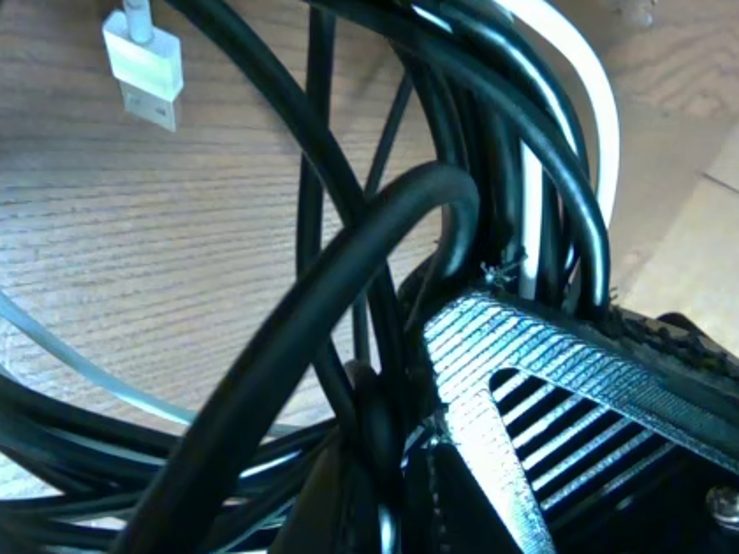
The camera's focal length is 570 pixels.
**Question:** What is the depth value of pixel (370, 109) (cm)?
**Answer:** About 19.3 cm.

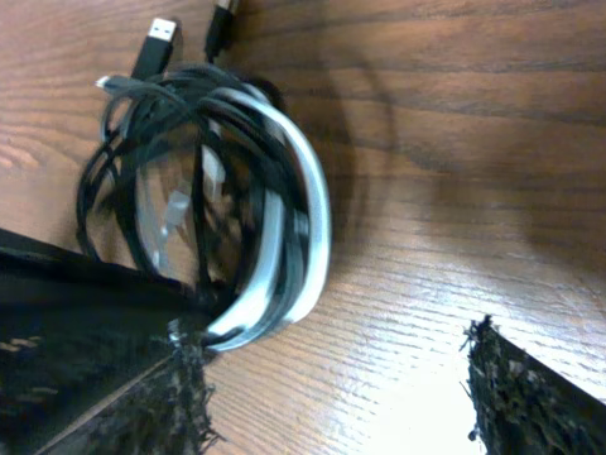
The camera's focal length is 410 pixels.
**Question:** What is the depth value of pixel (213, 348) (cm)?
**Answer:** About 14.8 cm.

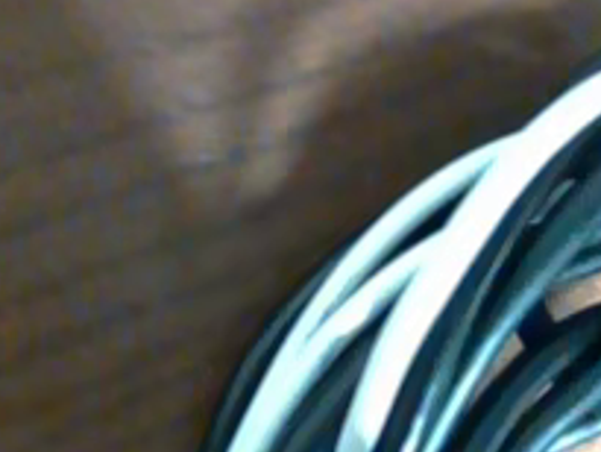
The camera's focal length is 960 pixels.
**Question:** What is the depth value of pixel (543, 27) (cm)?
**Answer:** About 10.3 cm.

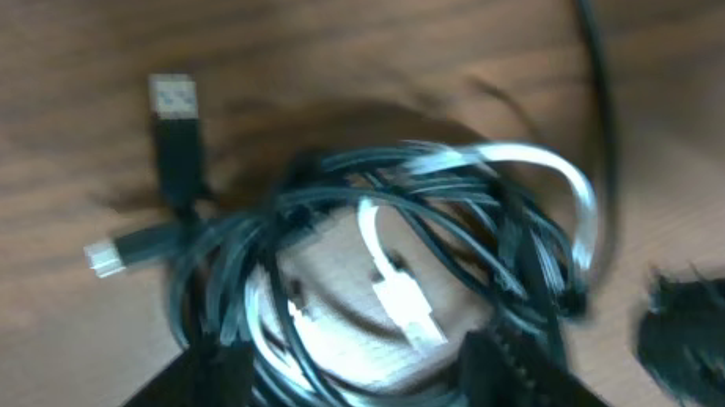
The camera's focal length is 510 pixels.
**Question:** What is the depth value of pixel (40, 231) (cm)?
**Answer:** About 16.1 cm.

